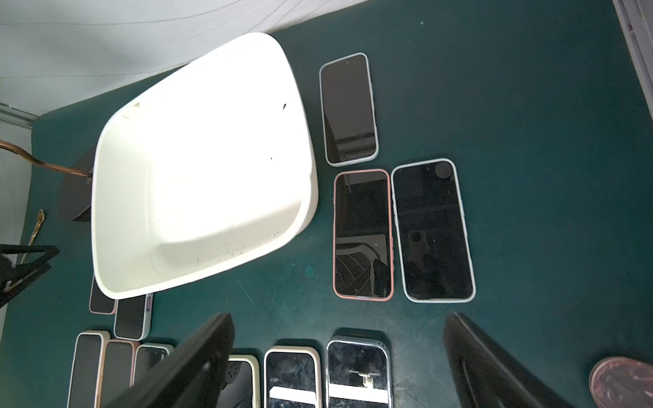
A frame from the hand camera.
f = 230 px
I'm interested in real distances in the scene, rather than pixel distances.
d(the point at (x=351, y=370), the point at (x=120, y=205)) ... 0.427 m
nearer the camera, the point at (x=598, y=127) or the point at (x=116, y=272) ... The point at (x=598, y=127)
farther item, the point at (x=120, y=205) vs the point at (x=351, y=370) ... The point at (x=120, y=205)
